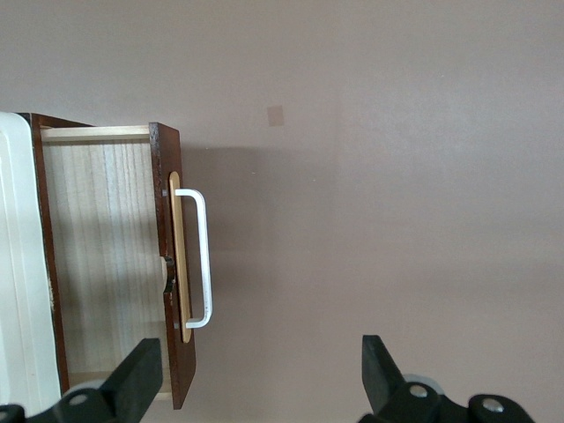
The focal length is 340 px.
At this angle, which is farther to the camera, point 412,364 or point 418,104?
point 412,364

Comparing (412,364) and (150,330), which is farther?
(412,364)

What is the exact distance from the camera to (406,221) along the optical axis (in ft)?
1.78

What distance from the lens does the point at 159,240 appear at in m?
0.39

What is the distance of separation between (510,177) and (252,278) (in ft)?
1.43

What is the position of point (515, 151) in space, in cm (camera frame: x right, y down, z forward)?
(35.6, -10.0, 52.2)

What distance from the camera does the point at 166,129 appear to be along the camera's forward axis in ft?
1.27

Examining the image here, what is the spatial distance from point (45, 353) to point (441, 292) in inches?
21.57

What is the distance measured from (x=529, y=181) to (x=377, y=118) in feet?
0.85

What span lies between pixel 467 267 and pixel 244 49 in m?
0.49

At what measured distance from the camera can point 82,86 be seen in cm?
51.4

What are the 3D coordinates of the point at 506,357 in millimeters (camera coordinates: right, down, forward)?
(380, 242, 581)

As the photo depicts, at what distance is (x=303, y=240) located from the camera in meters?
0.55

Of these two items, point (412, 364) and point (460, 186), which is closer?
point (460, 186)

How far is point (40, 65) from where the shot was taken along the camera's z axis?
51.0cm

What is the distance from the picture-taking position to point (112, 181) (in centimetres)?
39.8

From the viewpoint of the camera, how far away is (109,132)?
1.224 ft

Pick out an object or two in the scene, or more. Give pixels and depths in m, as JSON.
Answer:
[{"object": "handle", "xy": [204, 261], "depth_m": 0.412}, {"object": "tray", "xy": [101, 256], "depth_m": 0.415}]
